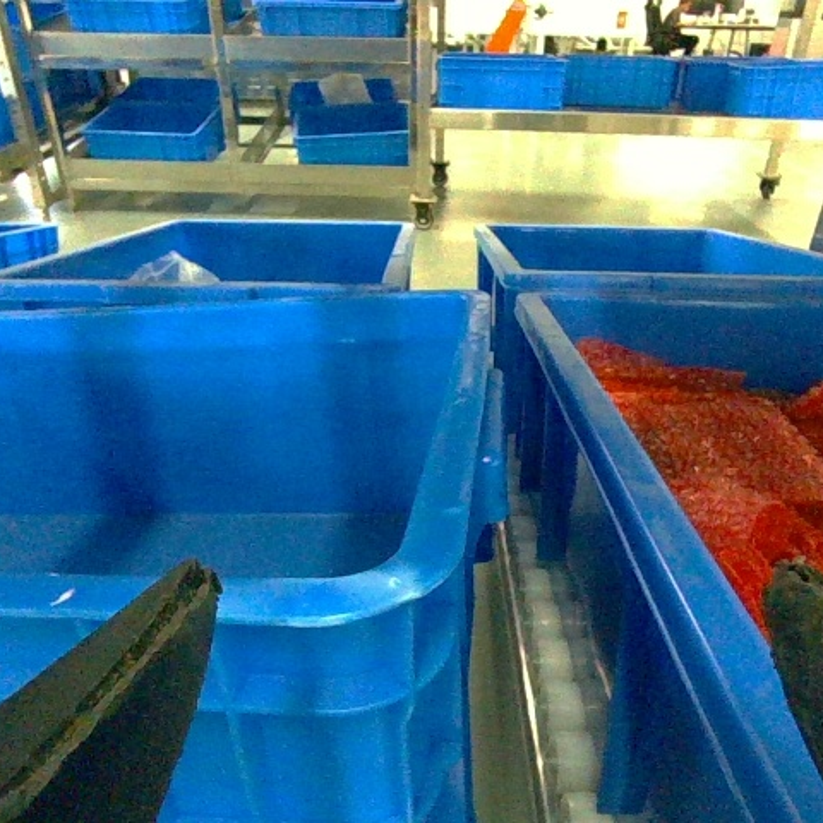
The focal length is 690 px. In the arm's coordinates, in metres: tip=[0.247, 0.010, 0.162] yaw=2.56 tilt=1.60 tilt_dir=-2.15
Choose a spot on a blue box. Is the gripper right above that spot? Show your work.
Blue box: pixel (297, 444)
Going straight down, the gripper lands: below the image
Error right in the image ≈ -0.106 m
Error up in the image ≈ 0.340 m
Image right, in the arm's axes = (cos(yaw), sin(yaw)) = (cos(2.56), sin(2.56)) = (-0.836, 0.549)
Image up, in the arm's axes = (-sin(yaw), cos(yaw)) = (-0.549, -0.836)
Move = error right · image right + error up · image up = -0.106 · (-0.836, 0.549) + 0.340 · (-0.549, -0.836) = (-0.098, -0.342) m
New position = tip + move = (0.247, 0.010) + (-0.098, -0.342) = (0.149, -0.332) m
Distance to move = √((-0.098)² + (-0.342)²) = 0.356 m
Lined up (within 0.02 m)? 0.356 ≥ 0.02, so no
